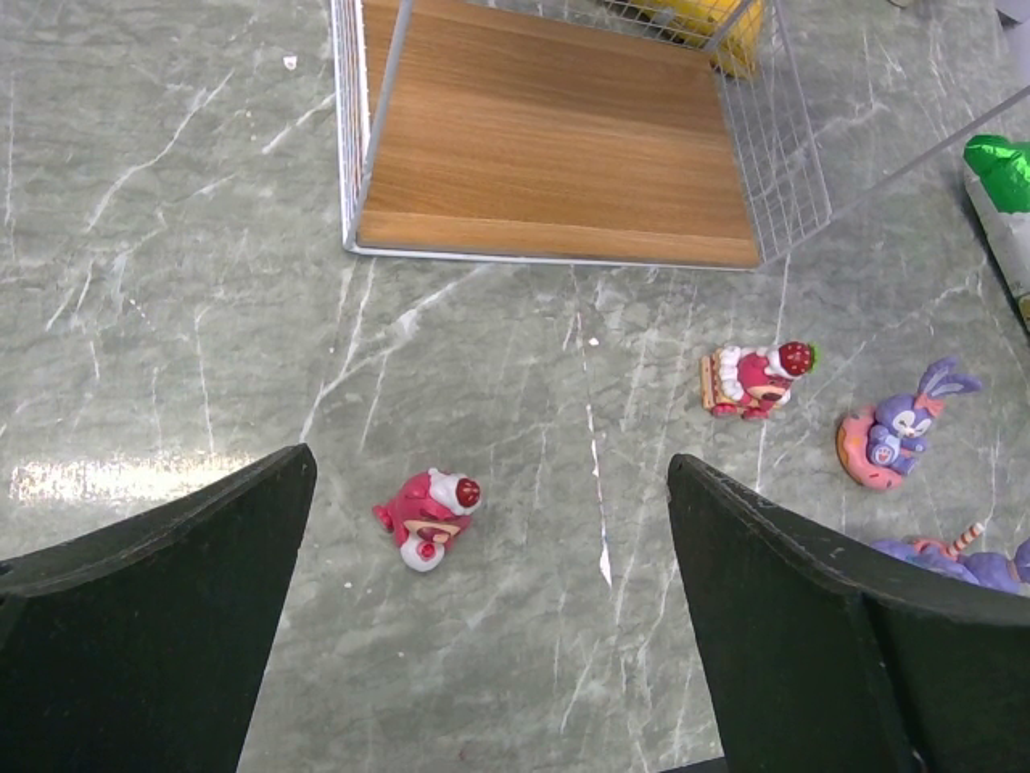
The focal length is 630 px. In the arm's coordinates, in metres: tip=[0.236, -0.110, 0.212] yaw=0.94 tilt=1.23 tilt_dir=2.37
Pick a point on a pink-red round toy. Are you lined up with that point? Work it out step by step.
Pink-red round toy: at (430, 511)
Spot straight below the gripper: (361, 538)
Gap right in the picture ≈ 0.023 m
Gap up in the picture ≈ 0.009 m
Picture right, in the arm's axes = (cos(yaw), sin(yaw)) = (cos(0.94), sin(0.94)) = (0.590, 0.808)
Picture up, in the arm's axes = (-sin(yaw), cos(yaw)) = (-0.808, 0.590)
Move = gap right × picture right + gap up × picture up = 0.023 × (0.590, 0.808) + 0.009 × (-0.808, 0.590) = (0.006, 0.024) m
New position = tip + move = (0.236, -0.110) + (0.006, 0.024) = (0.242, -0.086) m
Length of the move = √(0.006² + 0.024²) = 0.025 m
Lined up (within 0.02 m)? 0.025 ≥ 0.02, so no
